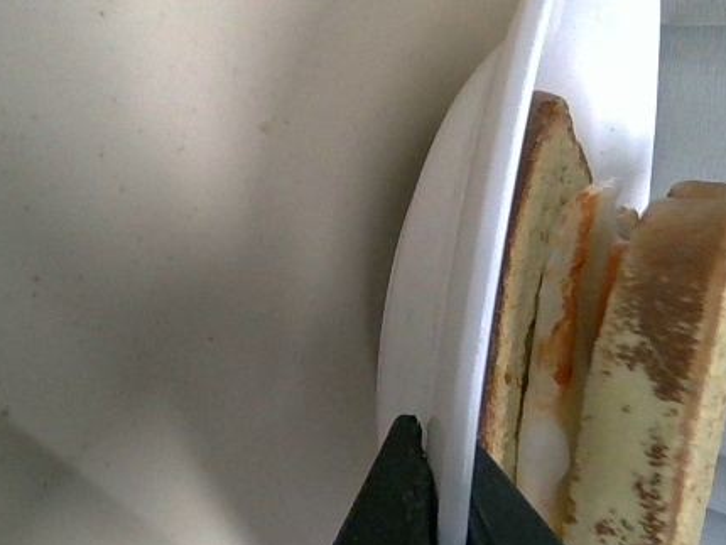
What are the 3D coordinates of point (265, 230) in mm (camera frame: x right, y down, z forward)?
(-17, -7, 121)

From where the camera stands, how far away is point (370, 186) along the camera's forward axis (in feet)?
0.48

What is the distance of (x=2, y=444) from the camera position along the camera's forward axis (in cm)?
8.1

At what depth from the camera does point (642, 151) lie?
219 millimetres

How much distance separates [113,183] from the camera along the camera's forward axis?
9.2 cm

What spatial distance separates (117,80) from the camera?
90 mm

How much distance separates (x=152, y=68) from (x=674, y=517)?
0.350 ft

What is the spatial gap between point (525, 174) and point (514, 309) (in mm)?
27

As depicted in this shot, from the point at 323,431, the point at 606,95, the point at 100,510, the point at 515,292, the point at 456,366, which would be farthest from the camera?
the point at 606,95

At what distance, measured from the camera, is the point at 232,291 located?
0.12m

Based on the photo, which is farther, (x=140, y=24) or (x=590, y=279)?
(x=590, y=279)

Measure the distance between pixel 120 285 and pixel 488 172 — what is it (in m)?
0.06

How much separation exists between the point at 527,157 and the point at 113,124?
3.04 inches

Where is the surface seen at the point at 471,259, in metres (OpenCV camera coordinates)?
(0.012, -0.001, 0.072)

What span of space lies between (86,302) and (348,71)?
69 mm

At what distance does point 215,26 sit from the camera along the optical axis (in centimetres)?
10.4

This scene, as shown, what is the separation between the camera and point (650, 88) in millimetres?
211

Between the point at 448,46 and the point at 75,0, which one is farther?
the point at 448,46

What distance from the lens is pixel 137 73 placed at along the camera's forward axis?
0.09m

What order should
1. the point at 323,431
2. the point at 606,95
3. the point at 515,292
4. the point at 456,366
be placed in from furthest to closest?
the point at 606,95 → the point at 323,431 → the point at 515,292 → the point at 456,366

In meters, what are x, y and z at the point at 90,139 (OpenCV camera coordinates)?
(-0.035, -0.017, 0.088)

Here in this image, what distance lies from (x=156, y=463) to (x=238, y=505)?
26 mm

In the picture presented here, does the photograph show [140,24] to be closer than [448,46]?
Yes
